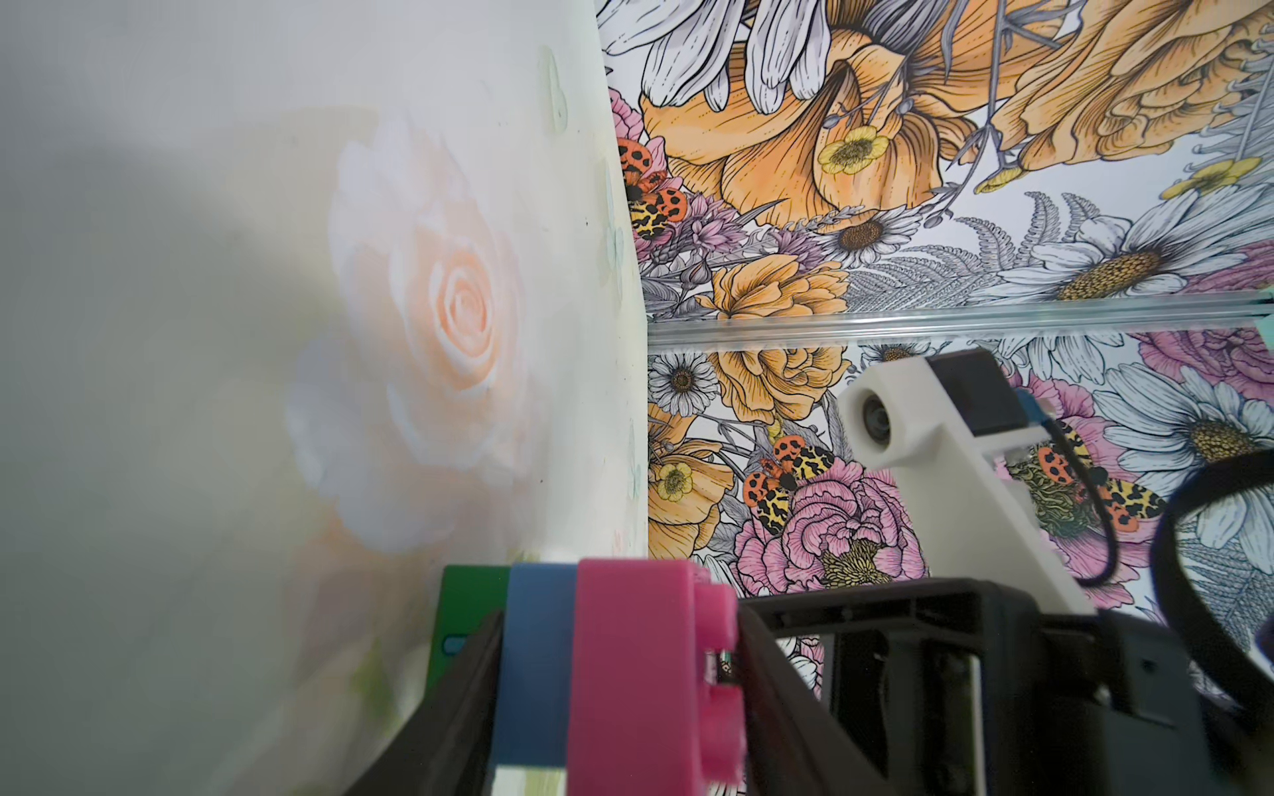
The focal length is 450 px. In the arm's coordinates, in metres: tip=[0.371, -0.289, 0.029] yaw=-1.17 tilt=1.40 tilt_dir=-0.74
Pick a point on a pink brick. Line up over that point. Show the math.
Pink brick: at (641, 675)
Spot straight below the gripper: (469, 619)
Gap right in the picture ≈ -0.022 m (measured in the arm's xy plane; from this camera angle, the point appears right of the landing spot)
Gap up in the picture ≈ 0.008 m (measured in the arm's xy plane; from this camera angle, the point appears below the landing spot)
Picture right, in the arm's axes = (cos(yaw), sin(yaw)) = (cos(-1.17), sin(-1.17)) = (0.390, -0.921)
Picture up, in the arm's axes = (-sin(yaw), cos(yaw)) = (0.921, 0.390)
Move = gap right · picture right + gap up · picture up = -0.022 · (0.390, -0.921) + 0.008 · (0.921, 0.390) = (-0.001, 0.023) m
New position = tip + move = (0.371, -0.289) + (-0.001, 0.023) = (0.370, -0.266) m
Distance to move = √((-0.001)² + 0.023²) = 0.023 m
Lined up before moving (within 0.02 m)? 0.023 ≥ 0.02, so no
